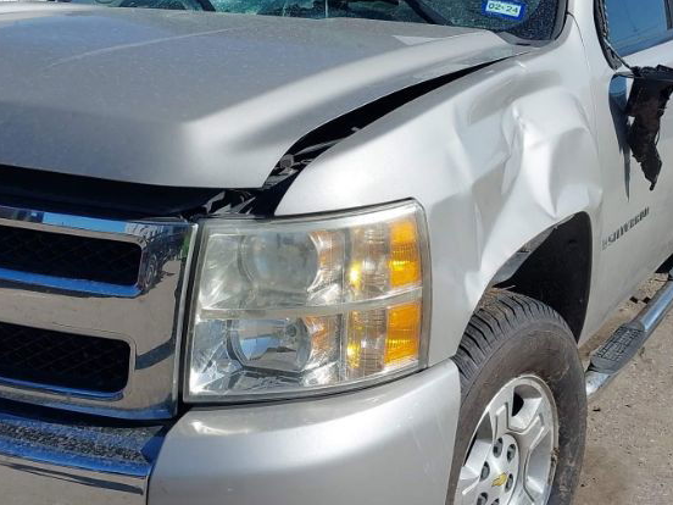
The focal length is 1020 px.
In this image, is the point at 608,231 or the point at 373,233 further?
the point at 608,231

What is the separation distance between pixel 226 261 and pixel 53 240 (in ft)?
1.10

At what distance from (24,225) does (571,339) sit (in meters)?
1.43

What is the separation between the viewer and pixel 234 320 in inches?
71.4

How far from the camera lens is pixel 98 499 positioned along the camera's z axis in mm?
1772

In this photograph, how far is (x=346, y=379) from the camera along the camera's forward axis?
6.14 feet

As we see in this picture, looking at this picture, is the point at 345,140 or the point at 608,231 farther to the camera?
the point at 608,231

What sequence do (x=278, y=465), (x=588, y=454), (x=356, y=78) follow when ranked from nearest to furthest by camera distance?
1. (x=278, y=465)
2. (x=356, y=78)
3. (x=588, y=454)

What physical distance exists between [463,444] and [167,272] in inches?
29.8

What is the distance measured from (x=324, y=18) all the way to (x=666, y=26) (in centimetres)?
148

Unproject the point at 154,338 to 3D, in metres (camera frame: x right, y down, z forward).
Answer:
(-0.32, 0.15, 1.80)

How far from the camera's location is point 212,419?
1.80 m

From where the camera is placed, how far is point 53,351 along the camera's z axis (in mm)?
1914

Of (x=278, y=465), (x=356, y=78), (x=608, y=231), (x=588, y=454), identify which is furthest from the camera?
(x=588, y=454)

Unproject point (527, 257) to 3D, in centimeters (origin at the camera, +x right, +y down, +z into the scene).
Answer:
(46, 1, 249)

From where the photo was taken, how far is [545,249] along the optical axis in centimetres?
273

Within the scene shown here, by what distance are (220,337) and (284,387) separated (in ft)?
0.49

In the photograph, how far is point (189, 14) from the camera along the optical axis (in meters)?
2.96

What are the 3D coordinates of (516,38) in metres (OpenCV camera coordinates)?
(0.50, -0.59, 2.81)

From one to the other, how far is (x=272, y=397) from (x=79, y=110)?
2.07ft

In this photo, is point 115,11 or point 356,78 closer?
point 356,78

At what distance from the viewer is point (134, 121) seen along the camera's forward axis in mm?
1791

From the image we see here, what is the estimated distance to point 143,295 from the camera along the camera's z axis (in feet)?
5.84
